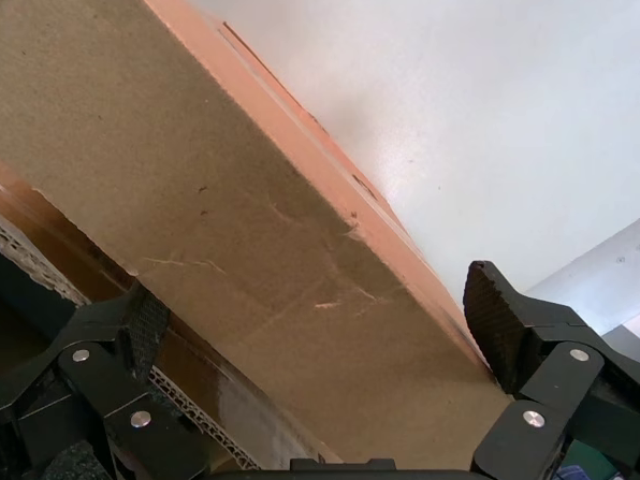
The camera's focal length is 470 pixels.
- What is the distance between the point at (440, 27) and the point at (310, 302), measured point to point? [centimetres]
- Estimated: 26.8 centimetres.
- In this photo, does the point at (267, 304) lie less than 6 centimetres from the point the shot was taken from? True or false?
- False
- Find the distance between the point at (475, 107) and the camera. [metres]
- I'd estimate 0.350 metres.
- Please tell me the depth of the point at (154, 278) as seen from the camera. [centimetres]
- Depth: 11.7 centimetres.
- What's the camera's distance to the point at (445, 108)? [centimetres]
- Approximately 34.8 centimetres.
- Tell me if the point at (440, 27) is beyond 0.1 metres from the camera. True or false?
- True
